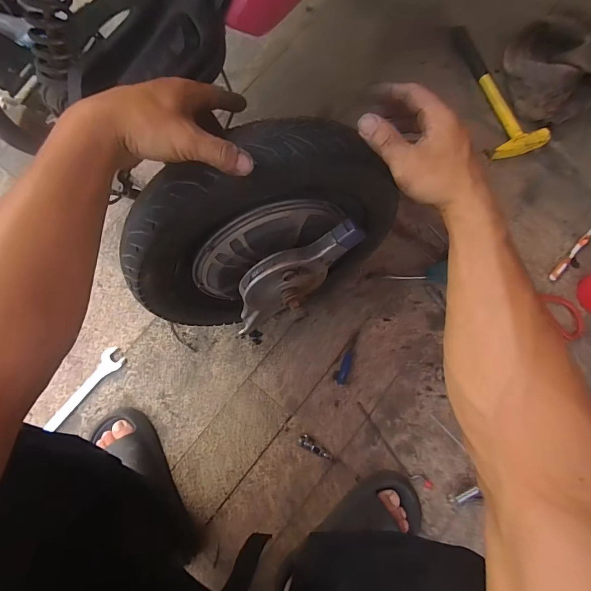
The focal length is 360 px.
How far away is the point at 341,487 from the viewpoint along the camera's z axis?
0.591 metres

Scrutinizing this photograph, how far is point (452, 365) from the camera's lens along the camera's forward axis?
290mm

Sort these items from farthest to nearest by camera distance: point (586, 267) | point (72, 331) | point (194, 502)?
point (586, 267) → point (194, 502) → point (72, 331)

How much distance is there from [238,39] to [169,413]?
78.9 centimetres

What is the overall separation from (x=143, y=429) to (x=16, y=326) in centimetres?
43.2

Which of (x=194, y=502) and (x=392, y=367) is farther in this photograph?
(x=392, y=367)

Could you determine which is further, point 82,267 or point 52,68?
point 52,68

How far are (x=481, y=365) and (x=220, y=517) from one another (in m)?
0.512

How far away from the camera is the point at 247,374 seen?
2.071 ft

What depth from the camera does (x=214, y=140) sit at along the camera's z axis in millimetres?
285

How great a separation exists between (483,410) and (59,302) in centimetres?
30.4

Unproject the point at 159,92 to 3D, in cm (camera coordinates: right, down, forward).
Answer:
(-10.1, -15.1, 26.9)

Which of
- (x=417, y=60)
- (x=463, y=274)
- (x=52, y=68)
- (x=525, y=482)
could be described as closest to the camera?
(x=525, y=482)

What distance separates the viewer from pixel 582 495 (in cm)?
22.1

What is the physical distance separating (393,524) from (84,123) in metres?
0.630

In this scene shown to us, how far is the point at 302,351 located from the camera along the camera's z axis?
0.638m

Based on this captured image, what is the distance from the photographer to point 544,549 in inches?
8.06

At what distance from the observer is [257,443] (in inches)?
23.94

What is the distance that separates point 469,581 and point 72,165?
0.400 meters

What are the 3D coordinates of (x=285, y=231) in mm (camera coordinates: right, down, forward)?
(-12, -73, 413)

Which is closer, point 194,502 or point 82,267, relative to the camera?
point 82,267

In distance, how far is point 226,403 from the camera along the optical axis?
0.621 meters

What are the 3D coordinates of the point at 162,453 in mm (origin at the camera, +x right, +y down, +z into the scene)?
(-220, 261, 592)
